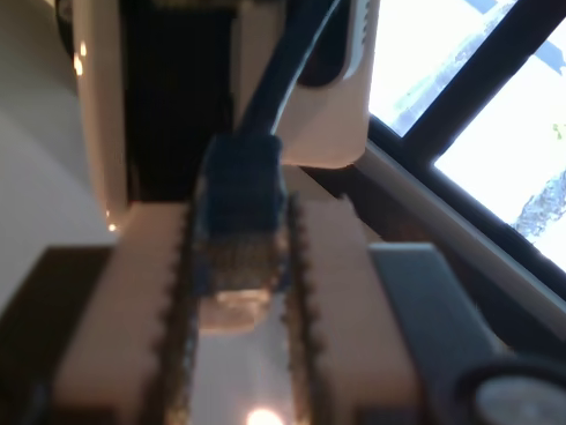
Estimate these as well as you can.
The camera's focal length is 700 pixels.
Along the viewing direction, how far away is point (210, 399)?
Approximately 1.73 meters.

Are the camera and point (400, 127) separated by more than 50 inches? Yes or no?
yes

